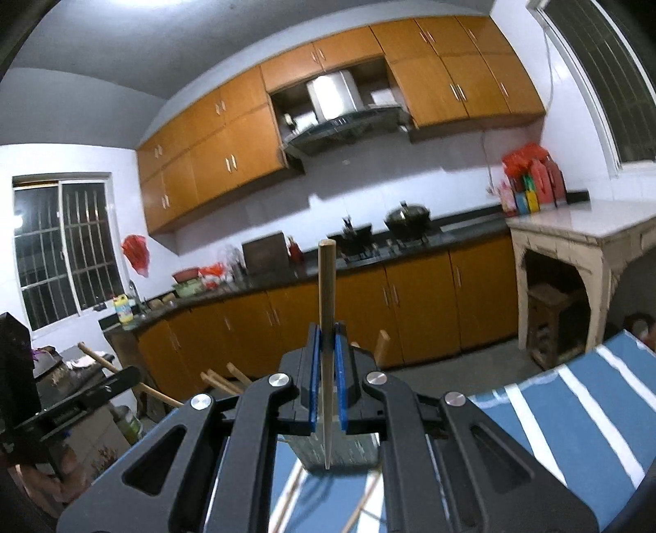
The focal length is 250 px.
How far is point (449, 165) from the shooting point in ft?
5.554

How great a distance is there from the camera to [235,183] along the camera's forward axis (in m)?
1.745

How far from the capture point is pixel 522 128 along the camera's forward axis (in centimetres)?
143.3

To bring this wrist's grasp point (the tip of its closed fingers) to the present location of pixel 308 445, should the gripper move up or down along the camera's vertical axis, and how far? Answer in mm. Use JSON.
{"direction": "down", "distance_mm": 231}

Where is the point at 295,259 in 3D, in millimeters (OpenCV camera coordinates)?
(-266, -54, 2079)

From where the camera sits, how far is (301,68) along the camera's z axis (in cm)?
144.6

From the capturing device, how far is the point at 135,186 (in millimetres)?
1977

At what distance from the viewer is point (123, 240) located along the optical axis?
1806mm

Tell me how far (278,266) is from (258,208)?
0.553 meters

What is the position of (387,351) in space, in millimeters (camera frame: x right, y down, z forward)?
(377, 543, 1510)

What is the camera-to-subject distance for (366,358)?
0.303ft

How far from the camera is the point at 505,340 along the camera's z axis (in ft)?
4.346

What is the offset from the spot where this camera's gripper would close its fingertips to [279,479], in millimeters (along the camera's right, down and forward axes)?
(-83, 328, 184)

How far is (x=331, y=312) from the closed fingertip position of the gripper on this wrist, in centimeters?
3.0

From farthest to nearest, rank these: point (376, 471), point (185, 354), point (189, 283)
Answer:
point (189, 283)
point (185, 354)
point (376, 471)

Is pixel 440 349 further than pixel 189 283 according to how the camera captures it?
No

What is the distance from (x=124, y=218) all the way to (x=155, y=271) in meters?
0.640

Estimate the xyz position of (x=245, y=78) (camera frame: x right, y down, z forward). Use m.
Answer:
(-0.659, -1.510, 1.545)

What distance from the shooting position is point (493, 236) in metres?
1.202

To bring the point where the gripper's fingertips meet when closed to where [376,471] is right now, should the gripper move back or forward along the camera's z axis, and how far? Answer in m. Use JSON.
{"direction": "forward", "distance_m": 0.168}

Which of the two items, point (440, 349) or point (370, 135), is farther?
point (370, 135)

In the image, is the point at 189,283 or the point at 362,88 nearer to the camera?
the point at 362,88

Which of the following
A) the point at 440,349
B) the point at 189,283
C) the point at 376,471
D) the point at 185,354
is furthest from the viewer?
the point at 189,283

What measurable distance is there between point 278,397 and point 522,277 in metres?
1.530

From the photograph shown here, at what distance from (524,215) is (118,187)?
11.225ft

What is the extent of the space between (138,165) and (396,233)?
2647 millimetres

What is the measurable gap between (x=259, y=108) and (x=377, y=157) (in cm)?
98.5
